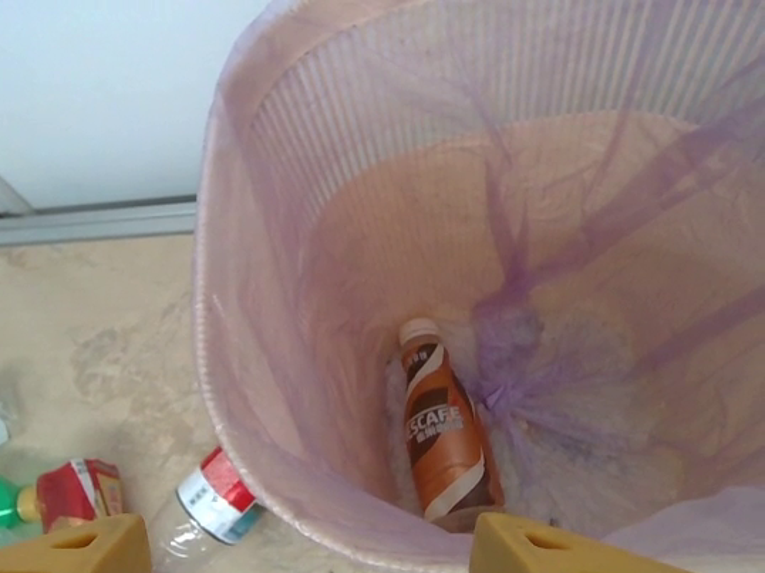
If the camera-carrying gripper advances 150 millimeters, do the fingertips stop short of the point even with the bin at [478, 164]? (Y/N)
Answer:
Y
Down or up in the image: which way moves the gripper toward the bin at [478, 164]?
Answer:
Up
Sideways direction to move the gripper away from the bin at [478, 164]?
Answer:
Left
